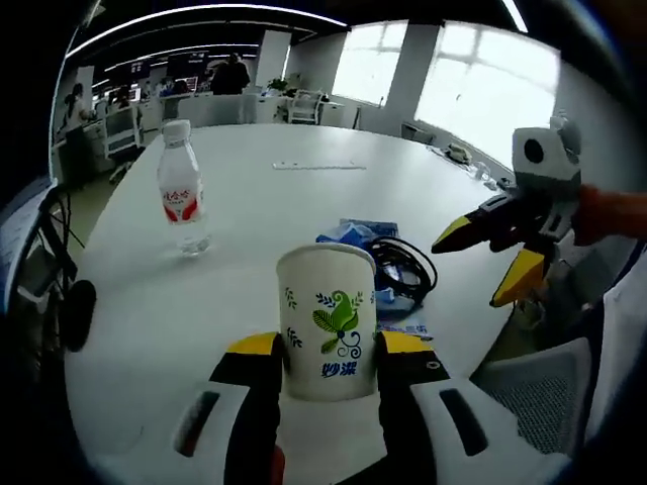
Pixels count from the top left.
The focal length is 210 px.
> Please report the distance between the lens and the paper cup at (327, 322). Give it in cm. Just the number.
9.7
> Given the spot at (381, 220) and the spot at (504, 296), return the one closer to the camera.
spot at (504, 296)
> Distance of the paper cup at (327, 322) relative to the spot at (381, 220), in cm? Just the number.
33.6
